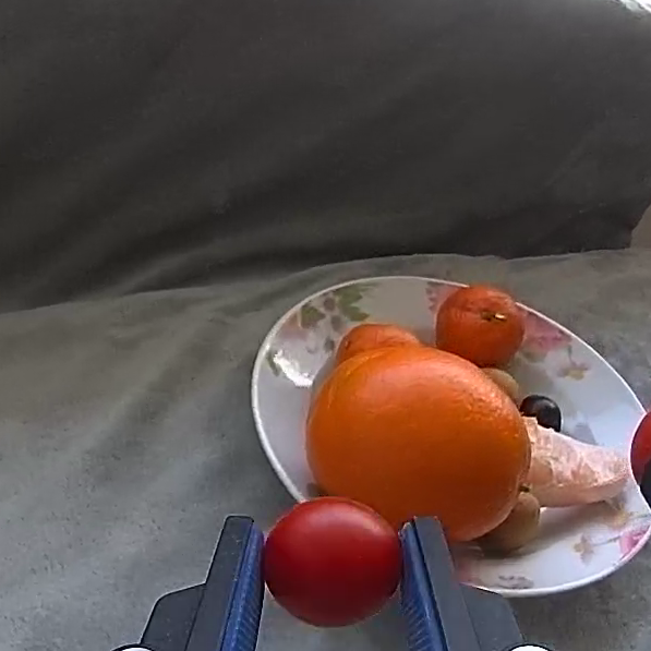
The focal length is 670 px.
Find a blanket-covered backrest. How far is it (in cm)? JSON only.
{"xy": [51, 94], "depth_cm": 27.0}
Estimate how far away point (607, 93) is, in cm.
40.8
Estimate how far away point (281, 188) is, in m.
0.36
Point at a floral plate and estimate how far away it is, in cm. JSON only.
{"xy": [585, 542], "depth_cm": 23.4}
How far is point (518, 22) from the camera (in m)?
0.35
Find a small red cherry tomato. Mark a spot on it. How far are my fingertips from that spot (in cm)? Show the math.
Where the fingertips would meet: pixel (331, 538), depth ≈ 13.1 cm
Small red cherry tomato: pixel (330, 562), depth ≈ 11.2 cm
Ahead = object depth - fingertip depth = 11.2 - 13.1 = -1.9 cm
Right of the fingertips ≈ 0.0 cm
Down from the fingertips ≈ -0.1 cm
Distance = sqrt(ahead^2 + right^2 + down^2) = sqrt((-1.9)^2 + 0.0^2 + (-0.1)^2) = 1.9 cm
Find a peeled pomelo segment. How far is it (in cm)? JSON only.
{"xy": [566, 473], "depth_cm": 24.6}
